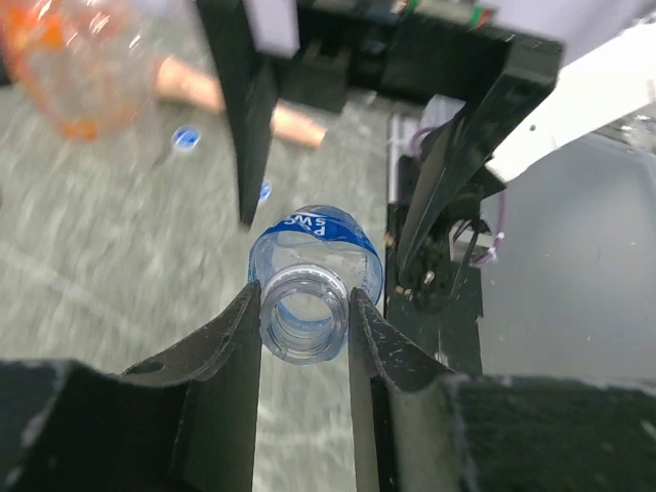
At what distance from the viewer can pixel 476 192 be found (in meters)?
0.395

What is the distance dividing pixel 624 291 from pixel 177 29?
73.3 centimetres

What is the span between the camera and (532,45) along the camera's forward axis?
14.0cm

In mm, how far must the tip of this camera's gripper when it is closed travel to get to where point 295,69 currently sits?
114

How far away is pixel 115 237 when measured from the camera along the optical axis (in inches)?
15.93

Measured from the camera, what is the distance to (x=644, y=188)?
2.262ft

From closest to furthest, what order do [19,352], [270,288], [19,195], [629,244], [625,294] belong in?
[270,288]
[19,352]
[19,195]
[625,294]
[629,244]

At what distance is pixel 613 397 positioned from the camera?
0.113 ft

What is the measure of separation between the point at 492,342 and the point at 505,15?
450mm

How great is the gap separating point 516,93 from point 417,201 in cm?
8.0

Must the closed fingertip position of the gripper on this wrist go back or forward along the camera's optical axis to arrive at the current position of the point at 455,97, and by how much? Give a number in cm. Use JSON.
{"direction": "forward", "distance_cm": 3.2}

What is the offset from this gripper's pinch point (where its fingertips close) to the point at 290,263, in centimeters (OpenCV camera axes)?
(-0.8, -1.2, 0.4)

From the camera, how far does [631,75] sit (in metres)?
0.309

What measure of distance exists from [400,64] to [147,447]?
171 millimetres

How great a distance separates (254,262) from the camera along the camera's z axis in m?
0.166

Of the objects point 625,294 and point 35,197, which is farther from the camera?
point 625,294

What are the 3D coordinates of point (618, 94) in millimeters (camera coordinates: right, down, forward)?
(235, -124, 319)

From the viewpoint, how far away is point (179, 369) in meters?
0.071

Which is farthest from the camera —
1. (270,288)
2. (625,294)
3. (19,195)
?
(625,294)

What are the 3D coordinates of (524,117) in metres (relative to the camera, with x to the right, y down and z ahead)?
(0.078, -0.052, 0.157)

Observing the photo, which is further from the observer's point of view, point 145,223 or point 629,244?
point 629,244

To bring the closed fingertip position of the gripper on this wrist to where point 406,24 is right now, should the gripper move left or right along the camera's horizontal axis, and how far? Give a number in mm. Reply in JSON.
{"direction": "right", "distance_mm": 35}

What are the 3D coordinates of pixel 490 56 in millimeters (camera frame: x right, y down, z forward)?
(62, -73, 151)

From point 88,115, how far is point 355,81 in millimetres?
326

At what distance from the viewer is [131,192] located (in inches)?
16.99

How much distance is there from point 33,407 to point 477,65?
6.79 inches

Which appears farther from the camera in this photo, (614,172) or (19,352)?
(614,172)
